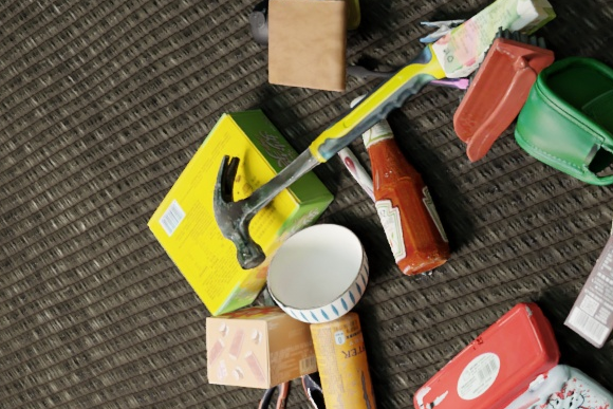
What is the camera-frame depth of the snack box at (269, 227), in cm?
119.4
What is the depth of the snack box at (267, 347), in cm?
115.2
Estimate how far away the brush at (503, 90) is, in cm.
98.2
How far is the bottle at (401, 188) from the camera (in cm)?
107.8
